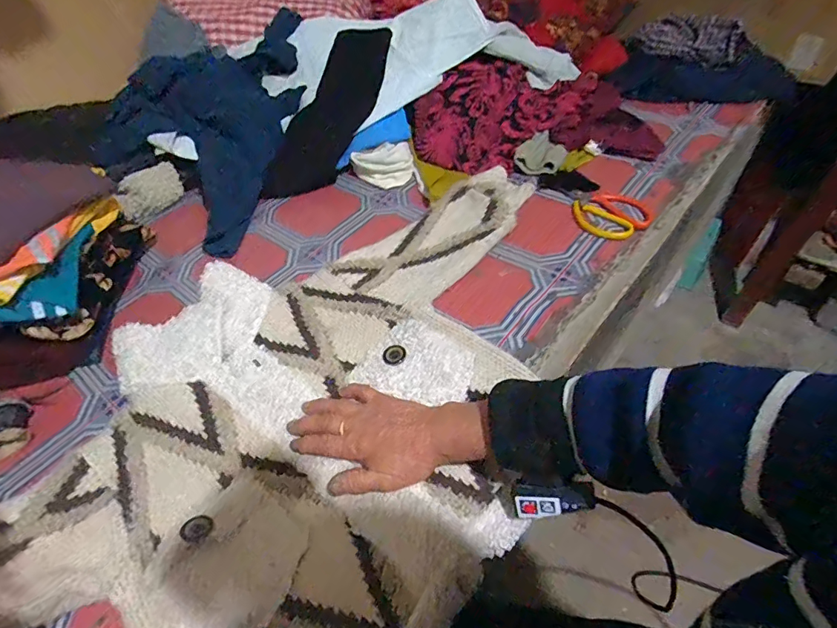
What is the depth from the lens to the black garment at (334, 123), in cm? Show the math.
Opposite edges: (378, 28), (287, 197)
Physical size parallel to the image plane ≈ 35.5 cm
Size in the image = √((378 - 287)² + (197 - 28)²) = 192 px
Focal length ≈ 460 px
Distance from the camera = focal length · physical size / size in the image = 460 · 35.5 / 192 = 85.1 cm
